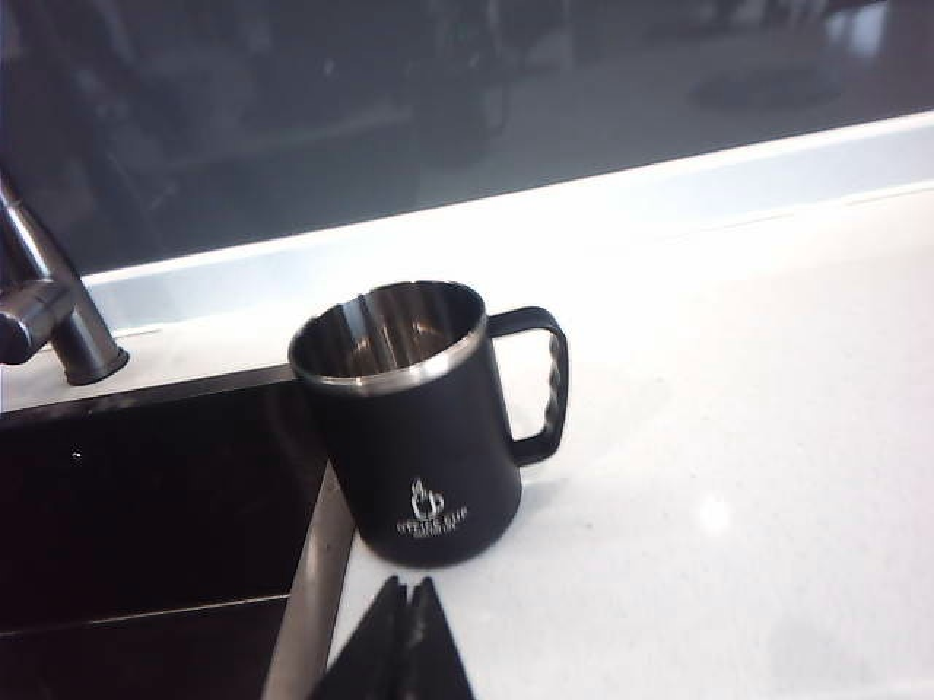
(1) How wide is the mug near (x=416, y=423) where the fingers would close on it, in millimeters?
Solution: 111 millimeters
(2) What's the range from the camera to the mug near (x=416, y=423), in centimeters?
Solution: 25.5 centimeters
